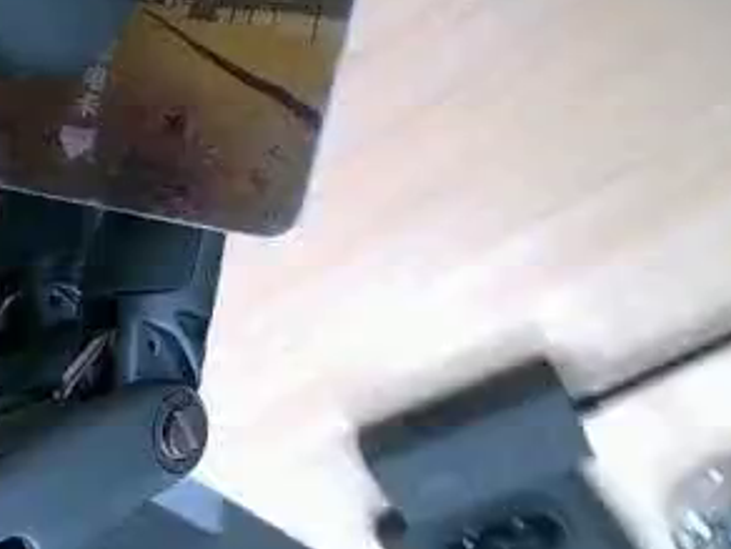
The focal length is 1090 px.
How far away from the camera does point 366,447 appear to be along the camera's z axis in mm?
393

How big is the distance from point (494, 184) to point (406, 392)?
93mm

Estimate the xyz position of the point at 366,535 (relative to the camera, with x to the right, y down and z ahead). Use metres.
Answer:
(-0.002, 0.103, 0.450)

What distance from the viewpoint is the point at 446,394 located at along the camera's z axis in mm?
393

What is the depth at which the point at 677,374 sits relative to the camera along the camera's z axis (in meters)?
0.417

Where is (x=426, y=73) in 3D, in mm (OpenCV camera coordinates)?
(15, -52, 288)

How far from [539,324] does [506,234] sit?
48 millimetres

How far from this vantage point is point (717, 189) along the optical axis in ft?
1.151

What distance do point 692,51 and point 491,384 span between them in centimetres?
13.3

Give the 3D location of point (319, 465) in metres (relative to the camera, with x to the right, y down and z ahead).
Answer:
(-0.018, 0.069, 0.407)

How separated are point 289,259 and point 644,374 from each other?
14.8cm

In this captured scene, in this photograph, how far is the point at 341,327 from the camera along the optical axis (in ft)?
1.158

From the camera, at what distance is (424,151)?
309 millimetres

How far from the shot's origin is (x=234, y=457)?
1.284 feet

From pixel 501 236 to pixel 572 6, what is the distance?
0.263 ft

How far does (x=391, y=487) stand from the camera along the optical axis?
39.6 cm

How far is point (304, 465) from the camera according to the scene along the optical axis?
1.328ft

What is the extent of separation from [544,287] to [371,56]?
11.6 cm
